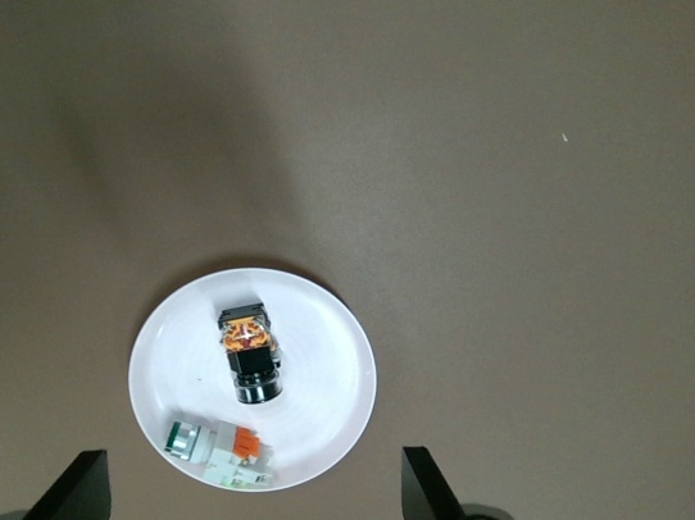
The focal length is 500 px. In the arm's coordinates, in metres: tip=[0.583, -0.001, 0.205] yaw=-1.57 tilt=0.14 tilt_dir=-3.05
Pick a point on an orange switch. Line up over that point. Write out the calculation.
Orange switch: at (248, 351)
Spot straight below the gripper: (266, 286)
Offset right in the picture ≈ -0.013 m
Offset up in the picture ≈ -0.041 m
Picture right, in the arm's axes = (cos(yaw), sin(yaw)) = (cos(-1.57), sin(-1.57)) = (0.001, -1.000)
Picture up, in the arm's axes = (-sin(yaw), cos(yaw)) = (1.000, 0.001)
Move = offset right × picture right + offset up × picture up = -0.013 × (0.001, -1.000) + (-0.041) × (1.000, 0.001) = (-0.041, 0.013) m
Target = tip + move = (0.583, -0.001) + (-0.041, 0.013) = (0.542, 0.012) m
Distance to move = √((-0.041)² + 0.013²) = 0.043 m
Already lined up (within 0.02 m)? 0.043 ≥ 0.02, so no
